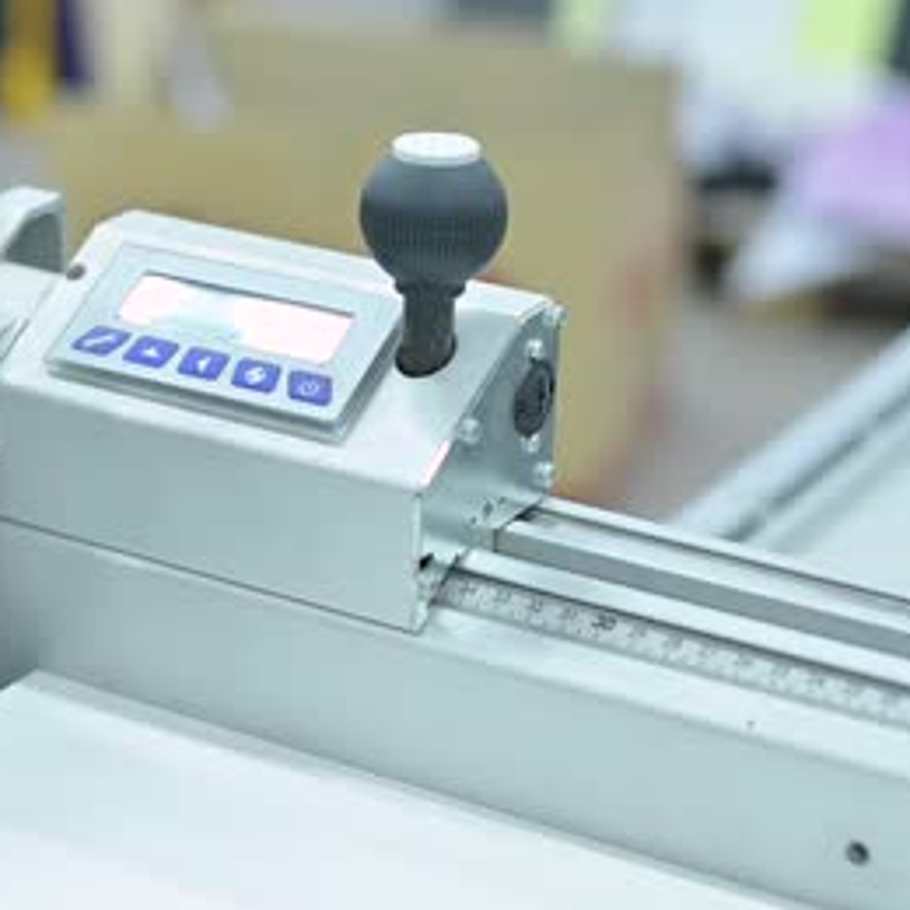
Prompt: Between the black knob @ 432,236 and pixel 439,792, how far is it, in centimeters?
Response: 17.0cm.

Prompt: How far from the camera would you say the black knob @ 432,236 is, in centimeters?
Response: 116.3cm.

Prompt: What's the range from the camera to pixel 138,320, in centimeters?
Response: 123.8cm.

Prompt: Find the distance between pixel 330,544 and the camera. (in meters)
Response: 1.190m.

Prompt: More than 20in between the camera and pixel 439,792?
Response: Yes.

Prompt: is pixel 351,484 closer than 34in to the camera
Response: No.

